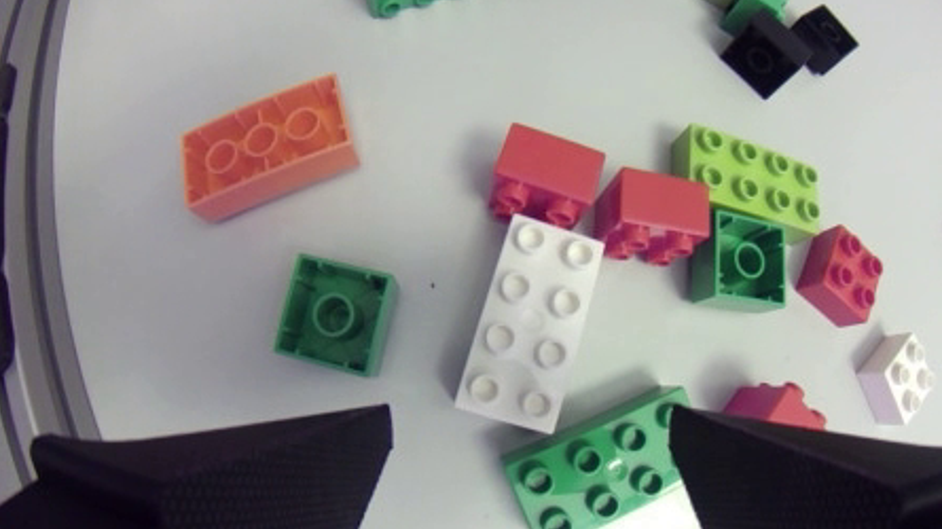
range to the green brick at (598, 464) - 139 mm
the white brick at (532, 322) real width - 30 mm
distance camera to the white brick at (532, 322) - 146 mm
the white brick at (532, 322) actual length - 63 mm
